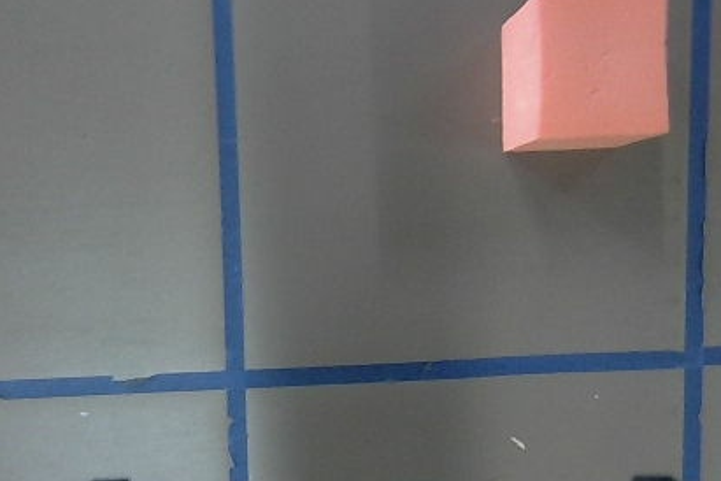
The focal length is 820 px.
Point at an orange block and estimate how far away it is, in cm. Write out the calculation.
Position in the image: (583, 55)
Edge pixels: (503, 70), (666, 66)
Size in the image = √((666 − 503)² + (70 − 66)²) = 163 px
Actual size ≈ 7.6 cm
Distance from the camera = focal length × actual size / size in the image = 820 × 7.6 / 163 = 38.2 cm
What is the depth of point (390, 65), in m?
0.415
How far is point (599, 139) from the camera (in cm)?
37.2
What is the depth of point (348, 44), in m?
0.414
